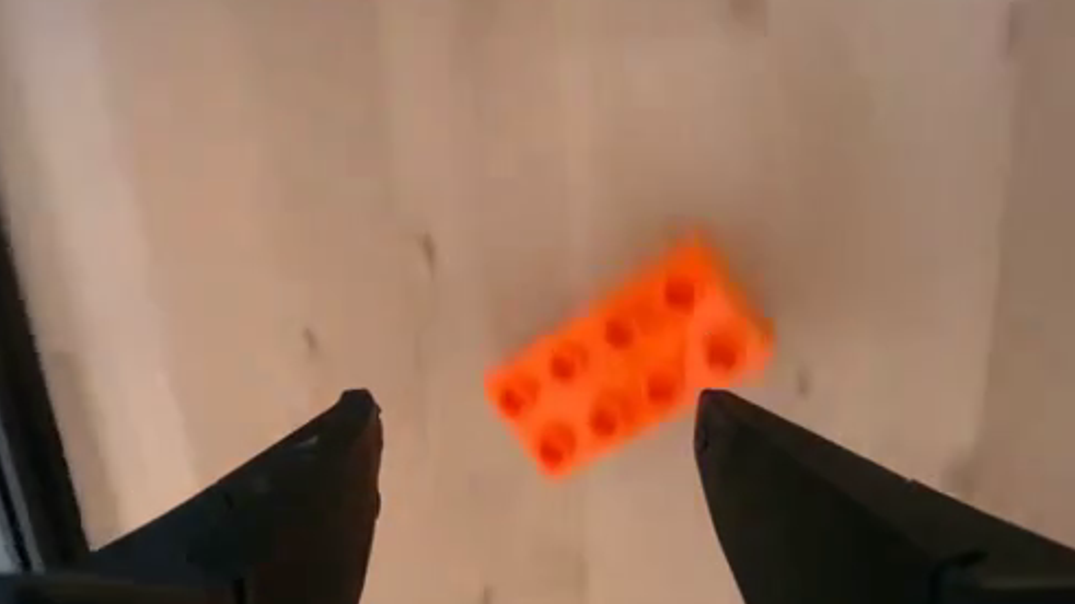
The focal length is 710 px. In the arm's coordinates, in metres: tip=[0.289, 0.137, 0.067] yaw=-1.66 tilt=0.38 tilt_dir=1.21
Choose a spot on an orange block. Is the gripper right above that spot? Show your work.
Orange block: pixel (629, 353)
Where the gripper would land: (625, 326)
Gap right in the picture ≈ 0.002 m
Gap up in the picture ≈ -0.006 m
Picture right, in the arm's axes = (cos(yaw), sin(yaw)) = (cos(-1.66), sin(-1.66)) = (-0.089, -0.996)
Picture up, in the arm's axes = (-sin(yaw), cos(yaw)) = (0.996, -0.089)
Move = gap right × picture right + gap up × picture up = 0.002 × (-0.089, -0.996) + (-0.006) × (0.996, -0.089) = (-0.006, -0.001) m
New position = tip + move = (0.289, 0.137) + (-0.006, -0.001) = (0.283, 0.136) m
Distance to move = √((-0.006)² + (-0.001)²) = 0.006 m
Lined up (within 0.02 m)? 0.006 < 0.02, so yes
